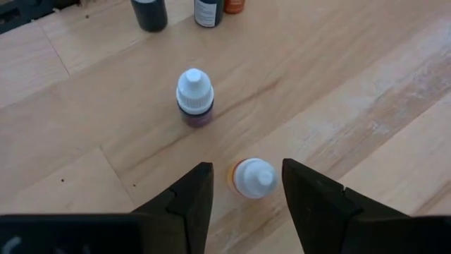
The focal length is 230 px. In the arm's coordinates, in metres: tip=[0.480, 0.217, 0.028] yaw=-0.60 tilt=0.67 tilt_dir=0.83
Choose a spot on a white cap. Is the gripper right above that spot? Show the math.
White cap: at (252, 178)
Going straight down, the gripper lands at: (248, 167)
Gap right in the picture: about -0.003 m
Gap up in the picture: about -0.007 m
Picture right, in the arm's axes = (cos(yaw), sin(yaw)) = (cos(-0.60), sin(-0.60)) = (0.825, -0.565)
Picture up, in the arm's axes = (-sin(yaw), cos(yaw)) = (0.565, 0.825)
Move = gap right * picture right + gap up * picture up = -0.003 * (0.825, -0.565) + (-0.007) * (0.565, 0.825) = (-0.006, -0.004) m
New position = tip + move = (0.480, 0.217) + (-0.006, -0.004) = (0.474, 0.213) m
Length of the move = sqrt((-0.006)^2 + (-0.004)^2) = 0.007 m
Lined up (within 0.02 m)? 0.007 < 0.02, so yes
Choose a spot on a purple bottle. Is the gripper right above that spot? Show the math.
Purple bottle: at (194, 97)
Going straight down, the gripper lands at: (248, 167)
Gap right in the picture: about -0.026 m
Gap up in the picture: about 0.028 m
Picture right, in the arm's axes = (cos(yaw), sin(yaw)) = (cos(-0.60), sin(-0.60)) = (0.825, -0.565)
Picture up, in the arm's axes = (-sin(yaw), cos(yaw)) = (0.565, 0.825)
Move = gap right * picture right + gap up * picture up = -0.026 * (0.825, -0.565) + 0.028 * (0.565, 0.825) = (-0.006, 0.038) m
New position = tip + move = (0.480, 0.217) + (-0.006, 0.038) = (0.474, 0.255) m
Length of the move = sqrt((-0.006)^2 + 0.038^2) = 0.038 m
Lined up (within 0.02 m)? 0.038 >= 0.02, so no
